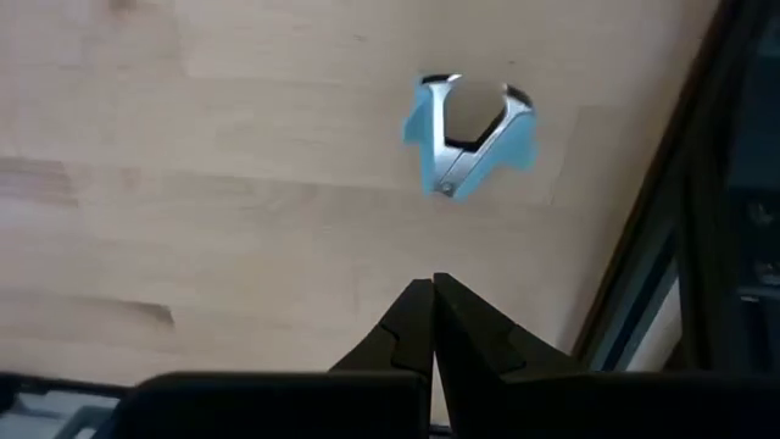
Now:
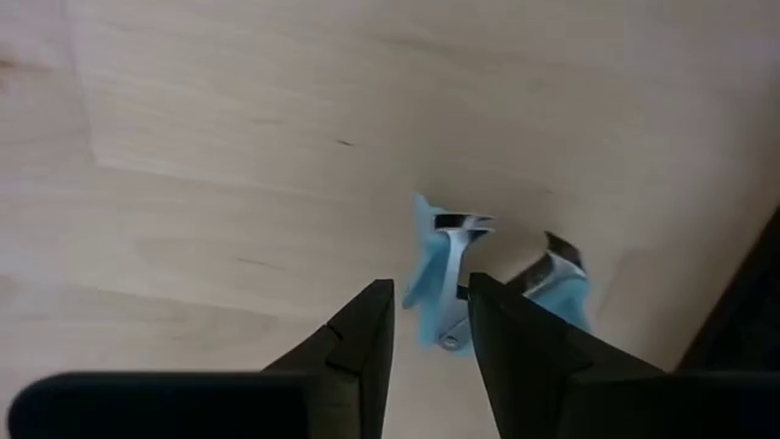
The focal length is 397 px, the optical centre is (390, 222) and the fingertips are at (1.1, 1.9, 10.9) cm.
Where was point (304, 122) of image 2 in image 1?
[329, 25]
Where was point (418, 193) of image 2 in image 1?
[416, 70]
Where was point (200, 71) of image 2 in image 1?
out of view
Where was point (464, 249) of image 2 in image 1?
[443, 95]
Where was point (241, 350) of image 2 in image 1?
[297, 216]
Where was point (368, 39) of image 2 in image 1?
out of view
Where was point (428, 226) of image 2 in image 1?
[418, 86]
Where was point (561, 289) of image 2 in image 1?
[515, 125]
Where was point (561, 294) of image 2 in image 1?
[515, 129]
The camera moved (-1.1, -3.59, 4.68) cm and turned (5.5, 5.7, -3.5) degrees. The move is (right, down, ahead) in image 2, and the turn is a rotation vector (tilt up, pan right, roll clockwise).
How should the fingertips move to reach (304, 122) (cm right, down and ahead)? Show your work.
Match in image 1: (329, 25)
Lens distortion: small
With the camera's turn undone = (329, 25) rotated by (-5.5, -5.7, 3.5) degrees = (302, 63)
Parallax in y = 63 - 122 = -59 px
Pixels from centre = 63 - 222 = -159 px
Depth = (focal length * move down - pixels from centre * move ahead) / parallax = (397 * (-3.59) - (-159) * 4.68) / (-59) = (-1425.23 - (-744.12)) / (-59) = -681.11 / (-59) = 11.5 cm
Right of the camera = (x - centre x) * depth / focal length = (304 - 390) * 11.5 / 397 = -2.5 cm
Down from the camera = (y - centre y) * depth / focal length = (122 - 222) * 11.5 / 397 = -2.9 cm
From the fingertips = (right, down, depth) - fingertips = (-2.5, -2.9, 11.5) - (1.1, 1.9, 10.9) = (-3.6, -4.8, 0.6) cm
Between the fingers? no
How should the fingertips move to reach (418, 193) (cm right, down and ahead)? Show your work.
Match in image 1: (416, 70)
Lens distortion: small
With the camera's turn undone = (416, 70) rotated by (-5.5, -5.7, 3.5) degrees = (384, 113)
Parallax in y = 113 - 193 = -80 px
Pixels from centre = 113 - 222 = -109 px
Depth = (focal length * move down - pixels from centre * move ahead) / parallax = (397 * (-3.59) - (-109) * 4.68) / (-80) = (-1425.23 - (-510.12)) / (-80) = -915.11 / (-80) = 11.4 cm
Right of the camera = (x - centre x) * depth / focal length = (418 - 390) * 11.4 / 397 = 0.8 cm
Down from the camera = (y - centre y) * depth / focal length = (193 - 222) * 11.4 / 397 = -0.8 cm
From the fingertips = (right, down, depth) - fingertips = (0.8, -0.8, 11.4) - (1.1, 1.9, 10.9) = (-0.3, -2.7, 0.5) cm
Between the fingers? no
